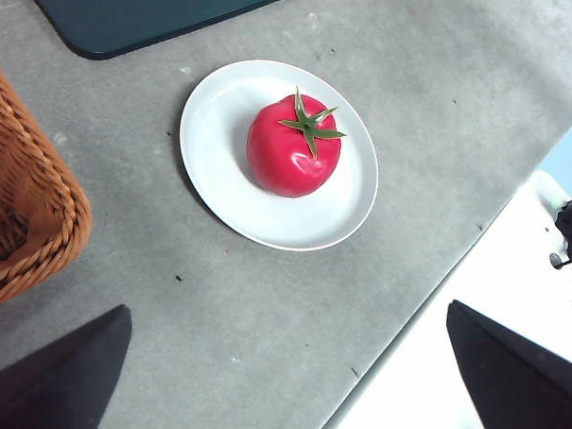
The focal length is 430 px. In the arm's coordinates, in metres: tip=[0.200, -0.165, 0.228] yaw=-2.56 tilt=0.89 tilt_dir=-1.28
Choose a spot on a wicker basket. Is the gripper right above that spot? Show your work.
Wicker basket: pixel (36, 220)
Going straight down, the gripper lands at: (193, 385)
Gap right in the picture ≈ -0.111 m
Gap up in the picture ≈ 0.088 m
Picture right, in the arm's axes = (cos(yaw), sin(yaw)) = (cos(-2.56), sin(-2.56)) = (-0.836, -0.549)
Picture up, in the arm's axes = (-sin(yaw), cos(yaw)) = (0.549, -0.836)
Move = gap right * picture right + gap up * picture up = -0.111 * (-0.836, -0.549) + 0.088 * (0.549, -0.836) = (0.141, -0.013) m
Target = tip + move = (0.200, -0.165) + (0.141, -0.013) = (0.341, -0.178) m
Distance to move = sqrt(0.141^2 + (-0.013)^2) = 0.142 m
Lined up (within 0.02 m)? 0.142 >= 0.02, so no
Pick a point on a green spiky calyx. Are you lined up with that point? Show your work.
Green spiky calyx: pixel (305, 125)
Going straight down, the gripper lands at: (193, 385)
Gap right in the picture ≈ 0.059 m
Gap up in the picture ≈ 0.186 m
Picture right, in the arm's axes = (cos(yaw), sin(yaw)) = (cos(-2.56), sin(-2.56)) = (-0.836, -0.549)
Picture up, in the arm's axes = (-sin(yaw), cos(yaw)) = (0.549, -0.836)
Move = gap right * picture right + gap up * picture up = 0.059 * (-0.836, -0.549) + 0.186 * (0.549, -0.836) = (0.053, -0.188) m
Target = tip + move = (0.200, -0.165) + (0.053, -0.188) = (0.253, -0.353) m
Distance to move = sqrt(0.053^2 + (-0.188)^2) = 0.195 m
Lined up (within 0.02 m)? 0.195 >= 0.02, so no
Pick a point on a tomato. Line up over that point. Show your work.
Tomato: pixel (293, 146)
Going straight down, the gripper lands at: (193, 385)
Gap right in the picture ≈ 0.051 m
Gap up in the picture ≈ 0.168 m
Picture right, in the arm's axes = (cos(yaw), sin(yaw)) = (cos(-2.56), sin(-2.56)) = (-0.836, -0.549)
Picture up, in the arm's axes = (-sin(yaw), cos(yaw)) = (0.549, -0.836)
Move = gap right * picture right + gap up * picture up = 0.051 * (-0.836, -0.549) + 0.168 * (0.549, -0.836) = (0.050, -0.168) m
Target = tip + move = (0.200, -0.165) + (0.050, -0.168) = (0.250, -0.333) m
Distance to move = sqrt(0.050^2 + (-0.168)^2) = 0.175 m
Lined up before moving (within 0.02 m)? 0.175 >= 0.02, so no
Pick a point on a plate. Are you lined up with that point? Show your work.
Plate: pixel (223, 104)
Going straight down, the gripper lands at: (193, 385)
Gap right in the picture ≈ 0.000 m
Gap up in the picture ≈ 0.235 m
Picture right, in the arm's axes = (cos(yaw), sin(yaw)) = (cos(-2.56), sin(-2.56)) = (-0.836, -0.549)
Picture up, in the arm's axes = (-sin(yaw), cos(yaw)) = (0.549, -0.836)
Move = gap right * picture right + gap up * picture up = 0.000 * (-0.836, -0.549) + 0.235 * (0.549, -0.836) = (0.129, -0.196) m
Target = tip + move = (0.200, -0.165) + (0.129, -0.196) = (0.329, -0.361) m
Distance to move = sqrt(0.129^2 + (-0.196)^2) = 0.235 m
Lined up (within 0.02 m)? 0.235 >= 0.02, so no
